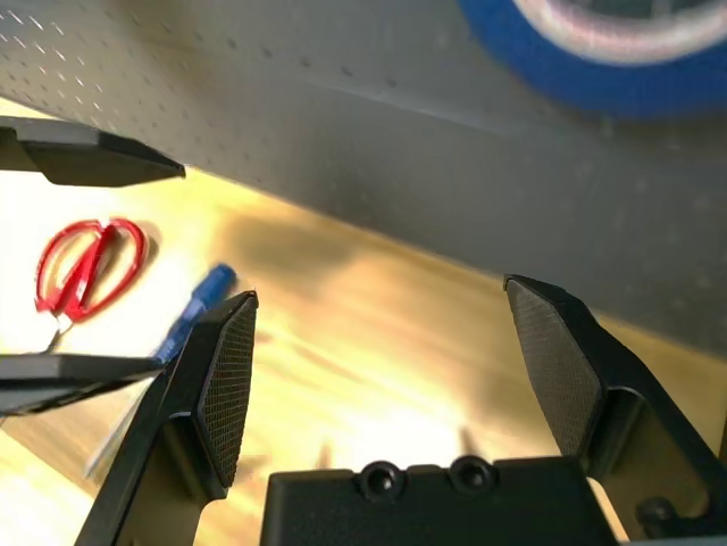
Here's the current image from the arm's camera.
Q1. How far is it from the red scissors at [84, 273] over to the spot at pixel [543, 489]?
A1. Roughly 15.1 in

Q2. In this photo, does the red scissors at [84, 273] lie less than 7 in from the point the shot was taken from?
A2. No

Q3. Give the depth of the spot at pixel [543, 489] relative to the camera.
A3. Roughly 2.4 in

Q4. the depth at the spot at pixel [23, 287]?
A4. Roughly 14.3 in

